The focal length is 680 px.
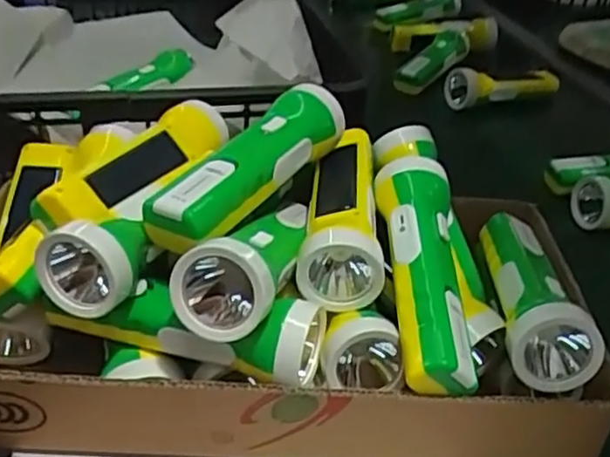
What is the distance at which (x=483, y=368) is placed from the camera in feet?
1.46

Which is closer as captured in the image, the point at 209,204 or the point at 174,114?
the point at 209,204

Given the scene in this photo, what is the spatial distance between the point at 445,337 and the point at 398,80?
53.8 cm

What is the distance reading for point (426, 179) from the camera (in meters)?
0.45

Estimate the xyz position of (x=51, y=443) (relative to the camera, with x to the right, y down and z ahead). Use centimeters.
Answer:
(-14.9, 12.7, 41.1)

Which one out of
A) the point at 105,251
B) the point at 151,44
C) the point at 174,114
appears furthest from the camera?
the point at 151,44

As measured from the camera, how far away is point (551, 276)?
43.2cm

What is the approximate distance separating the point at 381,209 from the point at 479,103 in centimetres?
43.9

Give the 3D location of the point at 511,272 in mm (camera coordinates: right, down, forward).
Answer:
(136, 29, 441)

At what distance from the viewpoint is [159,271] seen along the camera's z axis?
0.42m

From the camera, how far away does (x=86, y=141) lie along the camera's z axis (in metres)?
0.51

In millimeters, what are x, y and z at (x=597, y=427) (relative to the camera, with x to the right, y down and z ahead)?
(171, 117, 391)

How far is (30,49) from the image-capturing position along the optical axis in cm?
91.8

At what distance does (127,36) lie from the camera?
880mm

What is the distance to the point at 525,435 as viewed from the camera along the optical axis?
39.6cm

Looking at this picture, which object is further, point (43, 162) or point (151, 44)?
point (151, 44)

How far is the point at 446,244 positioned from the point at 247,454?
176 millimetres

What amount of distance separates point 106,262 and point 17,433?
122 millimetres

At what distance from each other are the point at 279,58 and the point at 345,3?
0.55 m

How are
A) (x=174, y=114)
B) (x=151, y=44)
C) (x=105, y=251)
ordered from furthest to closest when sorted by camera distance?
1. (x=151, y=44)
2. (x=174, y=114)
3. (x=105, y=251)

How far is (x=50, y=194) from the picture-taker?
1.340ft

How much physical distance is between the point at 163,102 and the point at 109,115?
4.1cm

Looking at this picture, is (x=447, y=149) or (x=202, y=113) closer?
(x=202, y=113)
